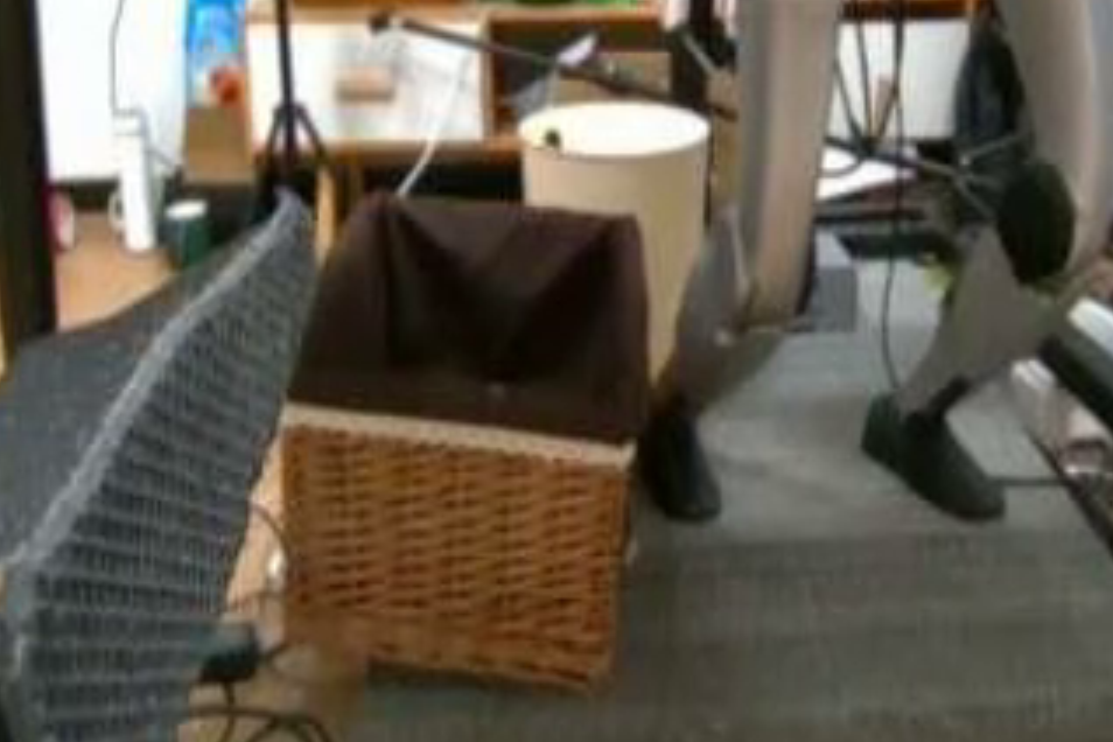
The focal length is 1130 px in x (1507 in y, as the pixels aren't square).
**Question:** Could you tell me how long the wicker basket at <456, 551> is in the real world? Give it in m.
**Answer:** 0.290

